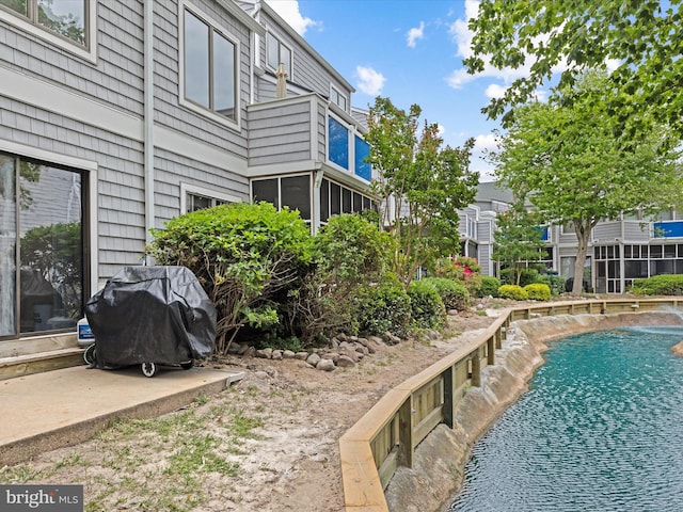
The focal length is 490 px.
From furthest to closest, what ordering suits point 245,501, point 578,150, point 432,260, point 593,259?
point 593,259 > point 578,150 > point 432,260 > point 245,501

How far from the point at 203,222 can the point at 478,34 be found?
3.80 metres

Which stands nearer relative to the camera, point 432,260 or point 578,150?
point 432,260

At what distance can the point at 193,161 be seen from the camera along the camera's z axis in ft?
26.0

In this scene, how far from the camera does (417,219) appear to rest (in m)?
10.8

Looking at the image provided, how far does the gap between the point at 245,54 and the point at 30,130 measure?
4.87 meters

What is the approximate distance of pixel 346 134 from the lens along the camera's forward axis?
10.0m

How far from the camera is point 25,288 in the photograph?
5.36 m

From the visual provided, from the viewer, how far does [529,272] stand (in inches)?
893

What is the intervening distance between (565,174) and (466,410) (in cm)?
1659

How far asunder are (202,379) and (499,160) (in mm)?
22263

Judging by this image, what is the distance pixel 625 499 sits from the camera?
4.70m

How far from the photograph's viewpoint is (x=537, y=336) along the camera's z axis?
1448cm

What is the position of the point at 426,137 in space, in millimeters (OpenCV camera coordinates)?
(1873, -2627, 10742)

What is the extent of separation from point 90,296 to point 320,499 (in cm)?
449

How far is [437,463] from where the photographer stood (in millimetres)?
4941

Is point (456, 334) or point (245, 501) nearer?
point (245, 501)

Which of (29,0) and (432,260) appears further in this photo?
(432,260)

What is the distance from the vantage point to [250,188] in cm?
936

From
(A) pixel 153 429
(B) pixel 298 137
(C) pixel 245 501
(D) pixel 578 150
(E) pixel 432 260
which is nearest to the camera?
(C) pixel 245 501

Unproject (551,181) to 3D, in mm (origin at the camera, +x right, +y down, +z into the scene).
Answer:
(9052, -3202, 21000)

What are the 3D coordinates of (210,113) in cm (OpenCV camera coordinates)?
(-223, -243, 830)

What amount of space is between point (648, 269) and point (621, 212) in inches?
188
